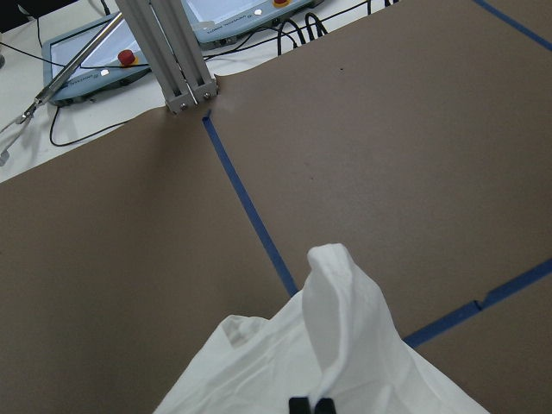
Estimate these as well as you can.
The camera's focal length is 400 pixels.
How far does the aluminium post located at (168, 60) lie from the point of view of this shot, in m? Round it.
0.47 metres.
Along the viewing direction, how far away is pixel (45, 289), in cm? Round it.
Estimated at 41 centimetres.
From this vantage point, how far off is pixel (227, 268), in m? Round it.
Roughly 0.38 metres.
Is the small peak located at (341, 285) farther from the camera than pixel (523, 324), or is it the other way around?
Probably pixel (523, 324).
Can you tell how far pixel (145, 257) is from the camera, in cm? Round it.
It's roughly 41 centimetres from the lens.
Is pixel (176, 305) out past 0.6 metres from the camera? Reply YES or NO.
NO
